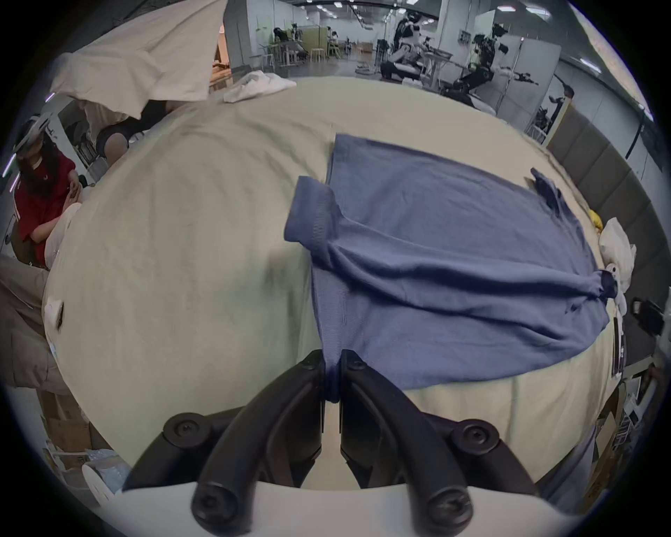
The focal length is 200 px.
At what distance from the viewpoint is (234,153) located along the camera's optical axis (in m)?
0.251

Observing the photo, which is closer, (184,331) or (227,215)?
(184,331)

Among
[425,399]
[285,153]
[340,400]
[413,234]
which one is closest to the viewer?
[340,400]

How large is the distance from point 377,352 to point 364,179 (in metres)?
0.187

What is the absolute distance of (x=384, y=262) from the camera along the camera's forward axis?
0.502 feet

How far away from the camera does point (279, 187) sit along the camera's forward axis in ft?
0.689

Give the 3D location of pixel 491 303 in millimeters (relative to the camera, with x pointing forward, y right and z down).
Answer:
(148, 147, 33)

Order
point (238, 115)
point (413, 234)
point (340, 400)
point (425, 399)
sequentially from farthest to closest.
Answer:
point (238, 115), point (413, 234), point (425, 399), point (340, 400)

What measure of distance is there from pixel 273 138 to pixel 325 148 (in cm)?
9.5

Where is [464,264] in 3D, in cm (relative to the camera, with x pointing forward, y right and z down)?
(15.6, 11.7, -0.4)

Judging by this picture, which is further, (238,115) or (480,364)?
(238,115)

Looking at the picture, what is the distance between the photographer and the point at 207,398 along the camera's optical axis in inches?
4.54

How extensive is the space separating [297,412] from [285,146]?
1.017 feet

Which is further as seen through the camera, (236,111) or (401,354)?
(236,111)

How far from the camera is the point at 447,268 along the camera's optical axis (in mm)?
152

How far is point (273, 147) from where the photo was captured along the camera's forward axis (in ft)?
0.829

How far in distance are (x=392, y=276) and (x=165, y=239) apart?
0.256 meters

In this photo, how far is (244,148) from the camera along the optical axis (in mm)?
257

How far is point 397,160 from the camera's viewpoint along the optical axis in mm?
243

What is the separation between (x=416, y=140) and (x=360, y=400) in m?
0.373

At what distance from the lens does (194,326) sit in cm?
14.0

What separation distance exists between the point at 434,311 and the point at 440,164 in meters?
0.232

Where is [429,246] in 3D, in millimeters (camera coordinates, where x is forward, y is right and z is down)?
(178, 91, -22)
